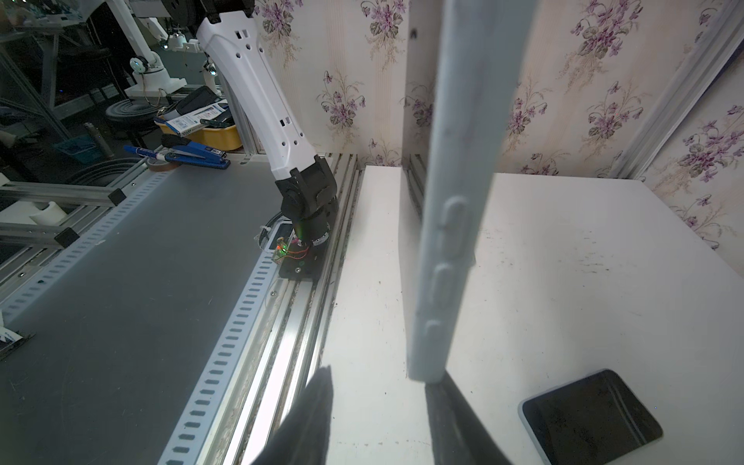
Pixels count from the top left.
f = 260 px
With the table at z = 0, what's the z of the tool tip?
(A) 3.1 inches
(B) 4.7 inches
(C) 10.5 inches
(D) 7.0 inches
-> (C)
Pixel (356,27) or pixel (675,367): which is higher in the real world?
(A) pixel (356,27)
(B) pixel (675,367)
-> (A)
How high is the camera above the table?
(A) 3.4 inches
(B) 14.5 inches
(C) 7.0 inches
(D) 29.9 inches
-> (B)
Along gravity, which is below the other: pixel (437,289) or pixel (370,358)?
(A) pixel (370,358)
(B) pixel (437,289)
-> (A)
